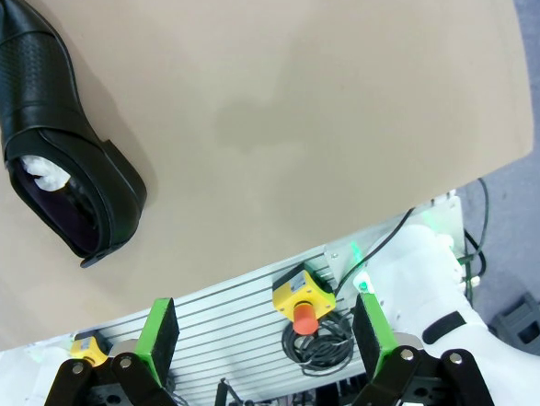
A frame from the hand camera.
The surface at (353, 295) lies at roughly 55.8 centimetres from the camera.
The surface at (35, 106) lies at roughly 19.5 centimetres from the camera.
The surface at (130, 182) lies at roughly 27.7 centimetres from the camera.
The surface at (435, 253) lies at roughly 45.9 centimetres from the camera.
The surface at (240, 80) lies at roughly 26.8 centimetres from the camera.
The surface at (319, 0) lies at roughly 23.6 centimetres from the camera.
